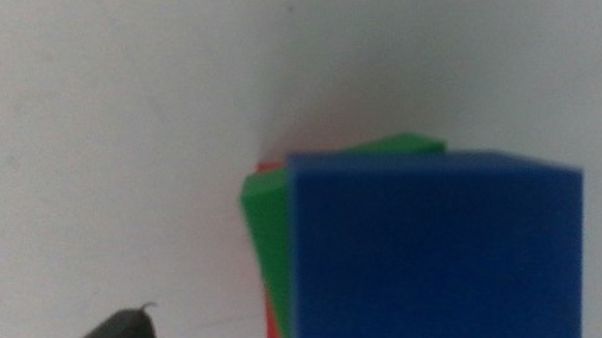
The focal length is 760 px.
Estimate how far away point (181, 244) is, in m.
0.270
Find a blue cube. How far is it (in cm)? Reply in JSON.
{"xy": [435, 235], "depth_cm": 13.4}
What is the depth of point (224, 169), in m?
0.269
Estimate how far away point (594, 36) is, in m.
0.284
